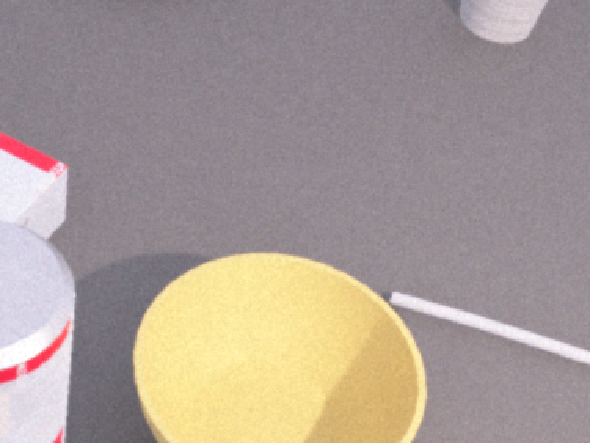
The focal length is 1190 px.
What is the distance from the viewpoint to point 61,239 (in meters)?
0.572

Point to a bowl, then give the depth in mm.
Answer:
(278,380), 533 mm

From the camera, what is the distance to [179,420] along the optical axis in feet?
1.649

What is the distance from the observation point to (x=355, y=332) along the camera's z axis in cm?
52.9

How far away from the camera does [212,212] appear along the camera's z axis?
1.974 ft

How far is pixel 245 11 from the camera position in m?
0.719

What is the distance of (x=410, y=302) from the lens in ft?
1.894

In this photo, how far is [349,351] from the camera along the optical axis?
1.741ft

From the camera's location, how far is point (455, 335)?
576 millimetres

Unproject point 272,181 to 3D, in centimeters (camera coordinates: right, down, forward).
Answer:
(-1.2, -2.1, 62.5)
